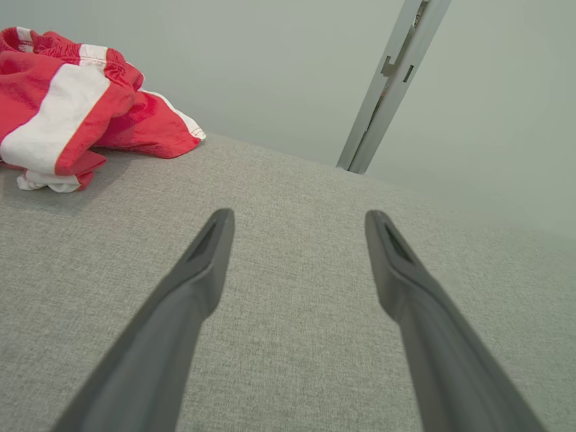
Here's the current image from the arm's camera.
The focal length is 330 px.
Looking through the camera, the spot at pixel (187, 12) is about 58.7cm away.
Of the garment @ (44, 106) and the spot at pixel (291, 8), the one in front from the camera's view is the garment @ (44, 106).
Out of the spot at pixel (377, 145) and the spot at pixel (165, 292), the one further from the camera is the spot at pixel (377, 145).
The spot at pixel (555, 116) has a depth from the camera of 69.5cm.
